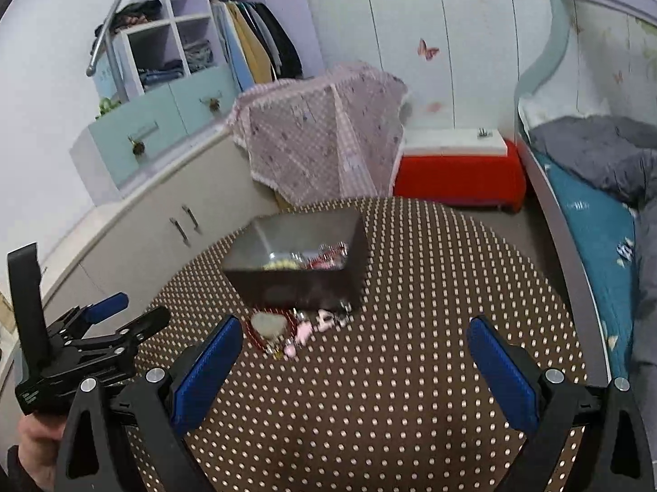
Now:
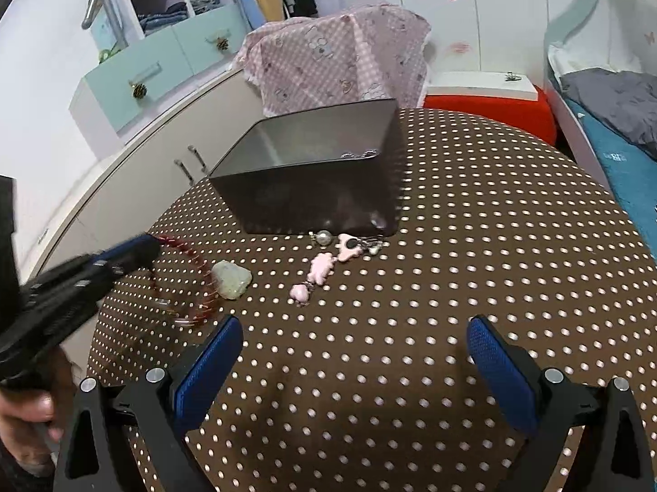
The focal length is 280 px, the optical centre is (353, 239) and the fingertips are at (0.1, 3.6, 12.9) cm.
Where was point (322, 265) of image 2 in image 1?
[305, 331]
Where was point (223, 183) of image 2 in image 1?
[230, 274]
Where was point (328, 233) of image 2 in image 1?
[309, 311]
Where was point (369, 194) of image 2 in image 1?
[339, 285]
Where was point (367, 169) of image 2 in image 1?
[335, 271]
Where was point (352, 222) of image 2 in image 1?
[327, 304]
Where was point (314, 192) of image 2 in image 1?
[300, 284]
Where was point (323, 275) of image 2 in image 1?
[306, 339]
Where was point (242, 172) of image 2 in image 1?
[246, 267]
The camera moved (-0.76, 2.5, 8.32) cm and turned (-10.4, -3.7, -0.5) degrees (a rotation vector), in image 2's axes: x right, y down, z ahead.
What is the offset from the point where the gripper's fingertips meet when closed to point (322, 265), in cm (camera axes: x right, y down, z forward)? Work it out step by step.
Same point in image 1: (305, 331)
Lens distortion: too large to triangulate
Depth ≈ 19.0 cm
Right of the camera = (x - centre x) × depth / focal length = (322 - 353) × 19.0 / 280 = -2.1 cm
Down from the camera = (y - centre y) × depth / focal length = (265 - 239) × 19.0 / 280 = 1.8 cm
Offset = (right, down, depth) - fingertips = (-2.1, 1.8, 19.0) - (0.1, 3.6, 12.9) = (-2.2, -1.8, 6.1) cm
Would the fingertips close on that exact spot? no
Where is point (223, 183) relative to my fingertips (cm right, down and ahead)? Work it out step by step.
Same point in image 1: (230, 274)
Lens distortion: too large to triangulate
Depth ≈ 19.5 cm
Right of the camera ≈ -10.0 cm
Down from the camera ≈ -4.3 cm
Offset = (right, down, depth) - fingertips = (-10.0, -4.3, 19.5) - (0.1, 3.6, 12.9) = (-10.1, -7.9, 6.6) cm
Would the fingertips close on that exact spot? no
